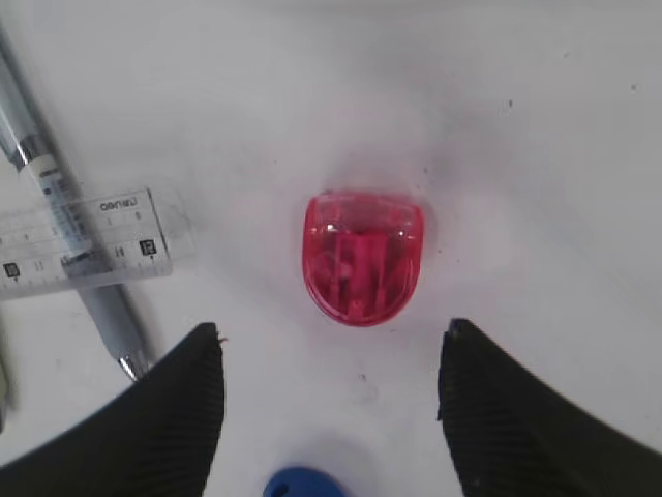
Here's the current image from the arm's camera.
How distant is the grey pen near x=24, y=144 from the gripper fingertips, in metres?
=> 0.119 metres
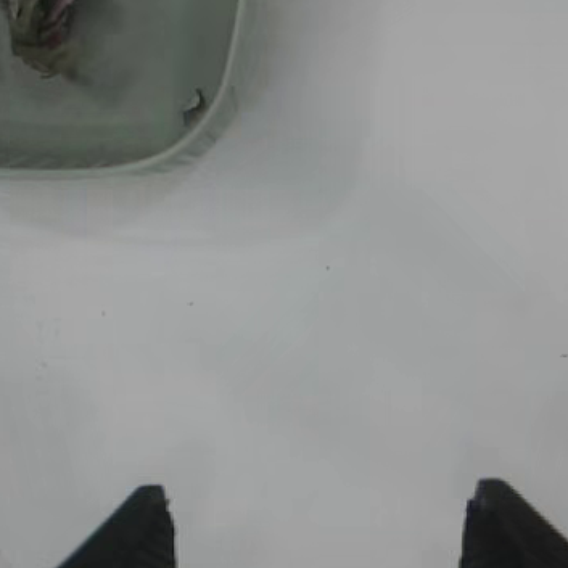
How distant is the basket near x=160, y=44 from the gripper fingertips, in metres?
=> 0.236 metres
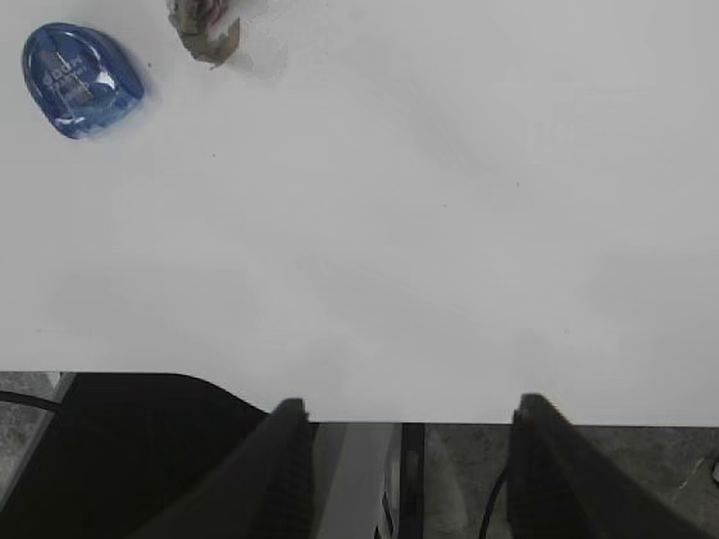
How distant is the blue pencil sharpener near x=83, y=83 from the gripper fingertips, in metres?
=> 0.202 metres
